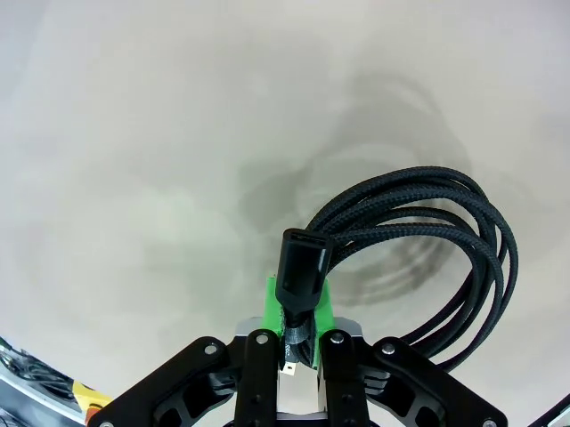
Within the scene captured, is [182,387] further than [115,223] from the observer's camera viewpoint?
No

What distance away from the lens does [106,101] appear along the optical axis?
0.132 metres

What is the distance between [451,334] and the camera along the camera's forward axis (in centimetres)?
15.3

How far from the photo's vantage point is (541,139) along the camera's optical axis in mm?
139

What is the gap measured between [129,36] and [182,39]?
2.6 centimetres

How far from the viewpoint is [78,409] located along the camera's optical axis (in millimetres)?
511

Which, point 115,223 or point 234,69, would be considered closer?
point 234,69

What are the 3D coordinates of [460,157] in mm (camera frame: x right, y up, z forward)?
(89, 33, 147)

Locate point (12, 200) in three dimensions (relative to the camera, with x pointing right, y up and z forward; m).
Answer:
(-0.179, 0.013, 0.155)

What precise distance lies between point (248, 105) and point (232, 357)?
4.06 inches

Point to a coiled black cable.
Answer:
(427, 231)

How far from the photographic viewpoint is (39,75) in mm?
121

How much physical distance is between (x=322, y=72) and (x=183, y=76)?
0.201ft

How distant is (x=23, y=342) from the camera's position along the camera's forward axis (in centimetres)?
23.0

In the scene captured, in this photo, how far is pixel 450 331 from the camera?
15.3cm

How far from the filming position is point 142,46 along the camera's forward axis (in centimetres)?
12.1

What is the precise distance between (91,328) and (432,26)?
292 millimetres

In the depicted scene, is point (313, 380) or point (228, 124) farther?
point (313, 380)
